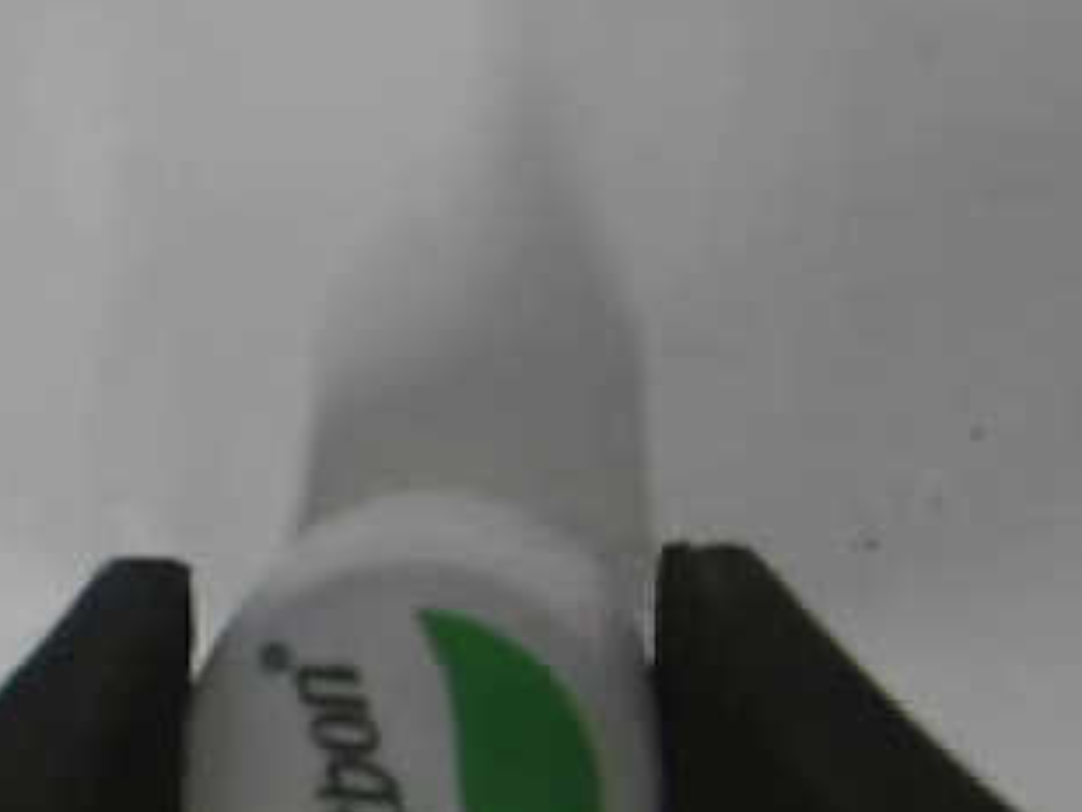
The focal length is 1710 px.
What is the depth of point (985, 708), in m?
0.131
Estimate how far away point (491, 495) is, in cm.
13.1
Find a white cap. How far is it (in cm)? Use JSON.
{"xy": [425, 715], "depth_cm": 10.7}
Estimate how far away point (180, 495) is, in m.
0.134
